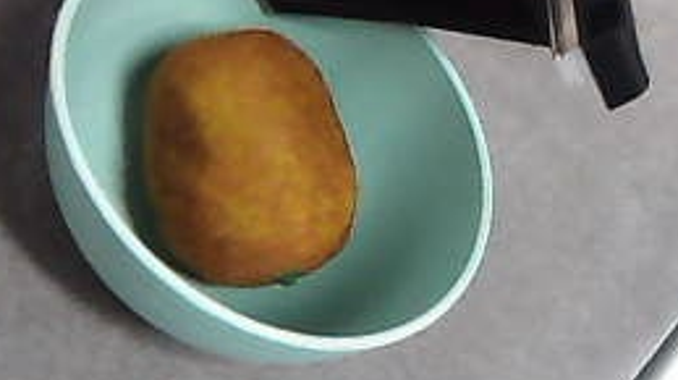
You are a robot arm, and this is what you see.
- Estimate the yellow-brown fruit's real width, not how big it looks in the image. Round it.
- 2 in.
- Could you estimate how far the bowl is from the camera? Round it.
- 11 in.
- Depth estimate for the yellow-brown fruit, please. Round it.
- 12 in.
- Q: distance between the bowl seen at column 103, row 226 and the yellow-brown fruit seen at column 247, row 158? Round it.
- 2 in.
